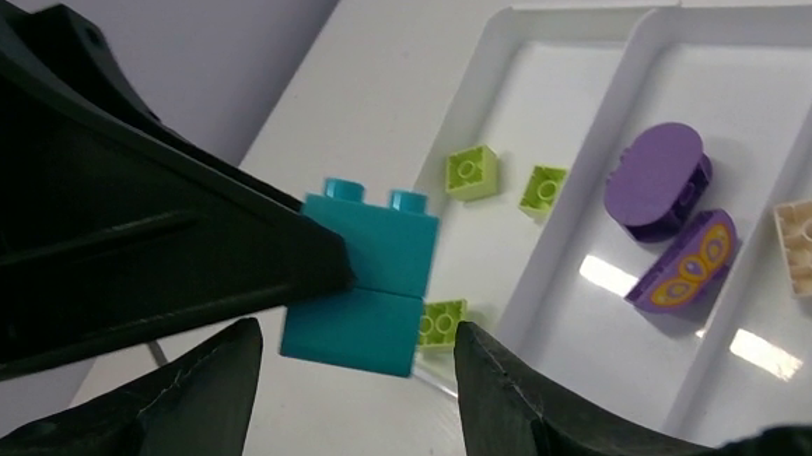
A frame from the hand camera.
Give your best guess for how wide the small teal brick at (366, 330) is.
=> about 18 mm
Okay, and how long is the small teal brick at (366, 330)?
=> about 31 mm
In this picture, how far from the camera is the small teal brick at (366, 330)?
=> about 129 mm
